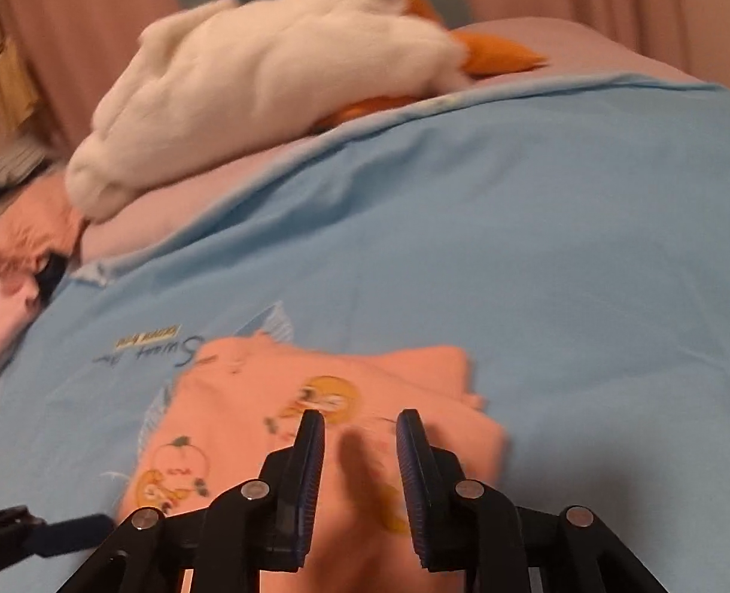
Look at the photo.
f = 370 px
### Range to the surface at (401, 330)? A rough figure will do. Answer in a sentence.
Looking through the camera, the surface at (401, 330) is about 220 mm away.

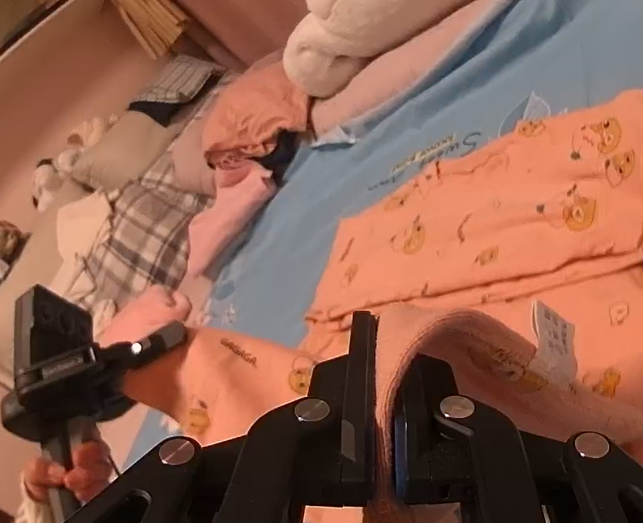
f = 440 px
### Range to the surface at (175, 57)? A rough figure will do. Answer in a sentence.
Looking through the camera, the surface at (175, 57) is about 1687 mm away.

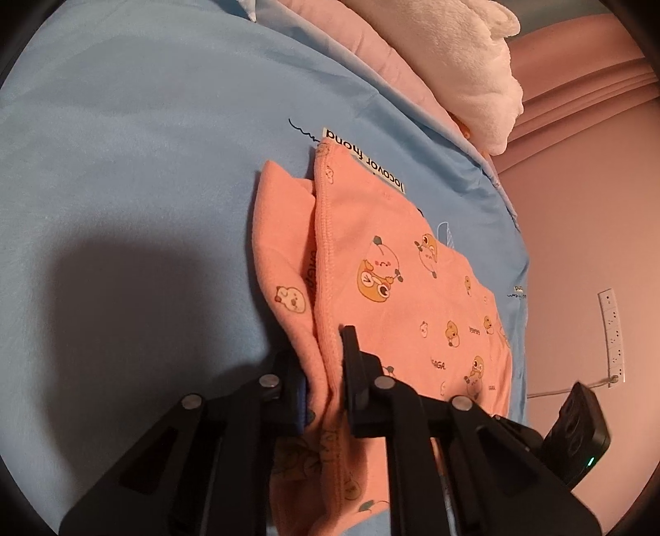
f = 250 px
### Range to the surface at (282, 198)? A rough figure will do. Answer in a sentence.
Looking through the camera, the surface at (282, 198) is about 123 mm away.

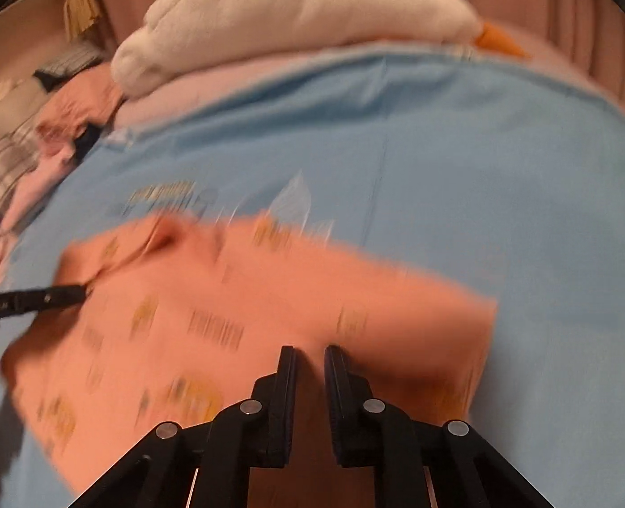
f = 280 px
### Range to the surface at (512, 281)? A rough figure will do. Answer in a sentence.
Looking through the camera, the surface at (512, 281) is about 123 mm away.

